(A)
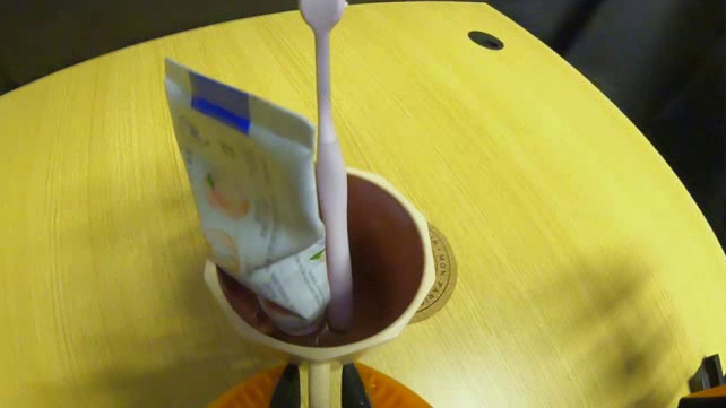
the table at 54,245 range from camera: 21.4 cm
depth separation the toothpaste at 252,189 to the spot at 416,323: 15.4 cm
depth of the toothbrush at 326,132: 11.0 cm
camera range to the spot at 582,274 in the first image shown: 27.6 cm
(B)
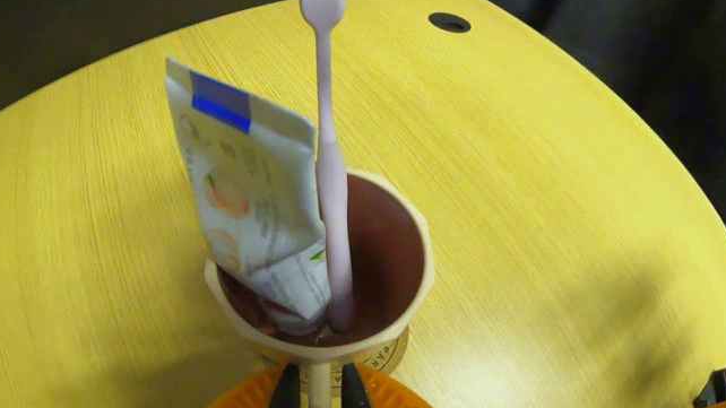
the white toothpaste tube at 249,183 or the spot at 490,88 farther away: the spot at 490,88
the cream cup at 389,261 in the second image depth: 13.9 cm
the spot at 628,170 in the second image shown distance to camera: 31.2 cm
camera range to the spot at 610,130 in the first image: 41.1 cm
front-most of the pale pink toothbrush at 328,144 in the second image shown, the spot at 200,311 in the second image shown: the pale pink toothbrush at 328,144 in the second image shown
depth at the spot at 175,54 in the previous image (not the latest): 35.0 cm
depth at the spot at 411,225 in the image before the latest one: 12.6 cm
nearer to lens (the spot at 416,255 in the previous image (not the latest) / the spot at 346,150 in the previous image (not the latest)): the spot at 416,255 in the previous image (not the latest)
